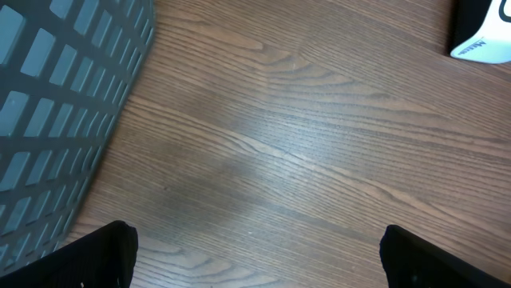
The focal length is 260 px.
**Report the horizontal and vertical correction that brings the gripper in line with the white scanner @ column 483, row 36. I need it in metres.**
right 0.278m / up 0.052m

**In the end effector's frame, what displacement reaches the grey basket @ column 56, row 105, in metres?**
left 0.135m / up 0.020m / forward 0.097m

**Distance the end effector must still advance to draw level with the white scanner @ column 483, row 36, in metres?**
0.271m

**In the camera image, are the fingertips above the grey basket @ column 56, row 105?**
no

